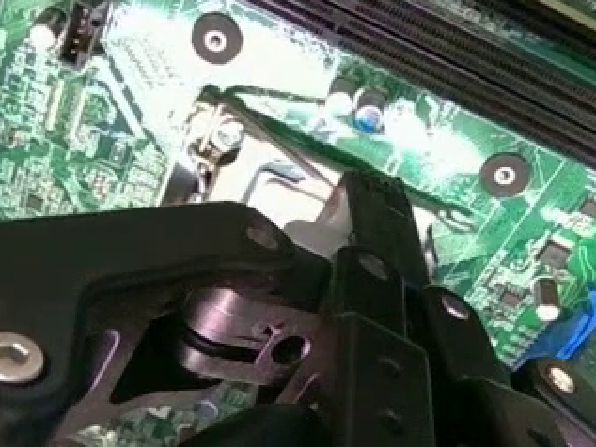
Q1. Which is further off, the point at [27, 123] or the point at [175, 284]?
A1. the point at [27, 123]

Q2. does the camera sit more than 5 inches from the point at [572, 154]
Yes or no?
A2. yes

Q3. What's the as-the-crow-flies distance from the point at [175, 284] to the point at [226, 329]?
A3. roughly 0.7 inches

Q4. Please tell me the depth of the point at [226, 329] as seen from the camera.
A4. roughly 4.4 inches

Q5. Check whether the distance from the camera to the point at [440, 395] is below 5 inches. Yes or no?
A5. yes

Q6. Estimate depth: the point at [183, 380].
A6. roughly 4.5 inches

